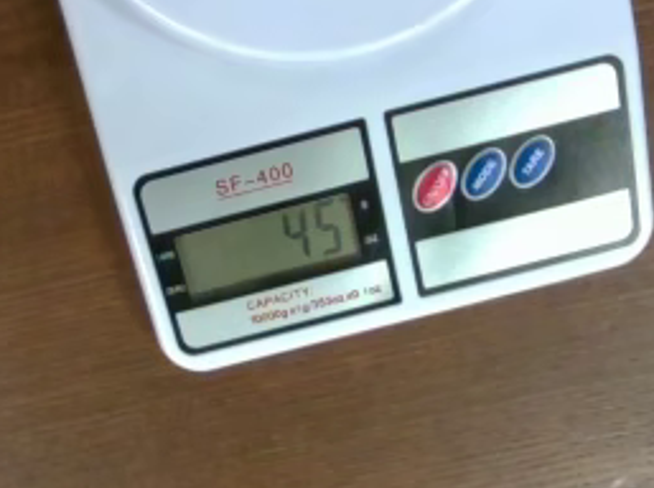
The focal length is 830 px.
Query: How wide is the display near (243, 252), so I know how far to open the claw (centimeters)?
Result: Around 1.9 centimeters across.
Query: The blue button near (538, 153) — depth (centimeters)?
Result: Looks like 23.8 centimeters.
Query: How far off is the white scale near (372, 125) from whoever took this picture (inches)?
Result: I'd estimate 9.2 inches.
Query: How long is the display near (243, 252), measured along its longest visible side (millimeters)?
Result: About 51 millimeters.
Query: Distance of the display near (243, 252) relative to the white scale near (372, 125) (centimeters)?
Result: It's about 5.2 centimeters.
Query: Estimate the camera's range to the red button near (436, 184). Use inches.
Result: The camera is 9.4 inches from the red button near (436, 184).
